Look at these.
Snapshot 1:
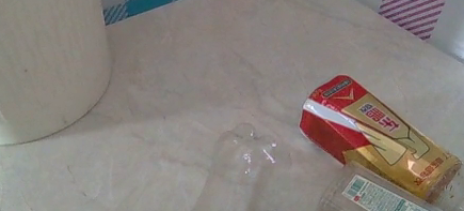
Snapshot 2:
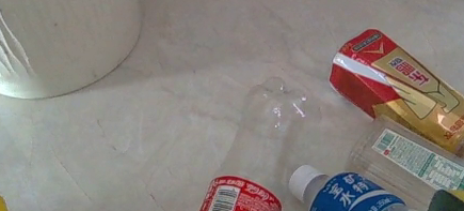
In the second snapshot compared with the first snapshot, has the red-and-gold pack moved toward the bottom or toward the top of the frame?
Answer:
toward the top
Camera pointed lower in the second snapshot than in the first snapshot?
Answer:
yes
